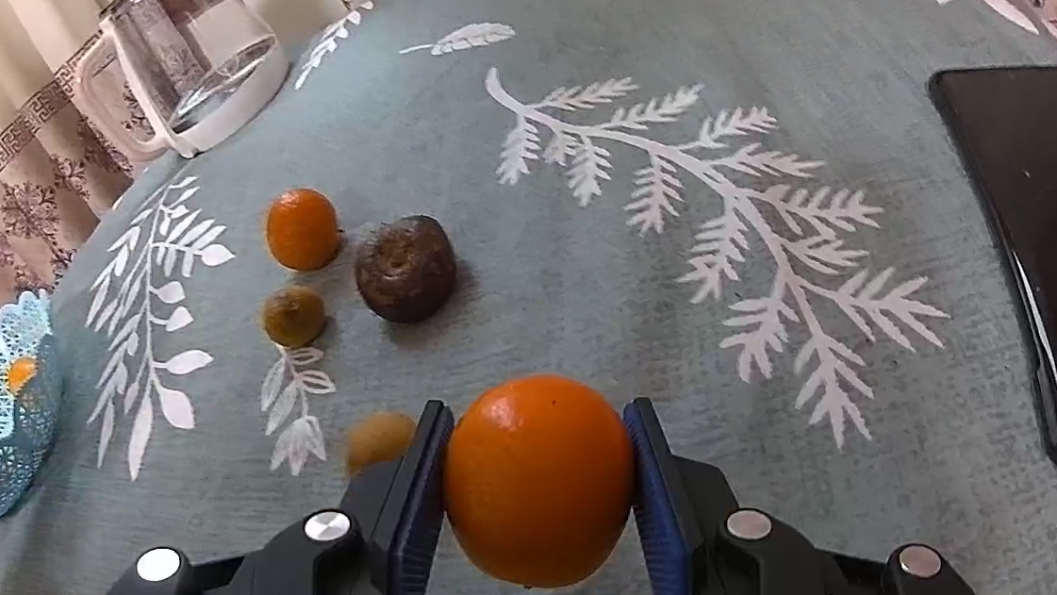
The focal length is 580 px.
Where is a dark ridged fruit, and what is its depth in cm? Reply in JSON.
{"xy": [407, 267], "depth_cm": 20.9}
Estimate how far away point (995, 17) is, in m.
0.197
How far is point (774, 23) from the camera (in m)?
0.262
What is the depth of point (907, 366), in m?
0.132
